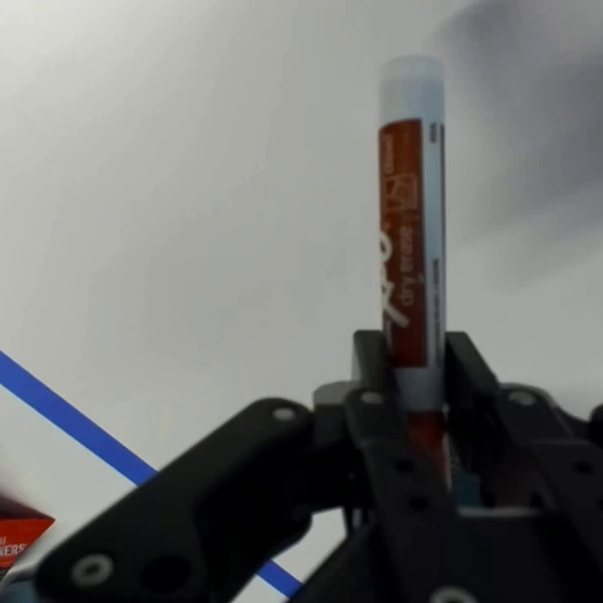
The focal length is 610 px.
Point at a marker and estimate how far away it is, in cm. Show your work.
Position in the image: (413, 80)
Endpoints: (381, 261), (444, 260)
Apparent span = sqrt((444 - 381)^2 + (261 - 260)^2) = 63 px
Physical span: about 1.6 cm
Depth = focal length * physical span / apparent span = 610 * 1.6 / 63 = 15.5 cm
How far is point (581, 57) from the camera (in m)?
0.203
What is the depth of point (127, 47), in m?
0.223
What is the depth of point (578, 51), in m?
0.202
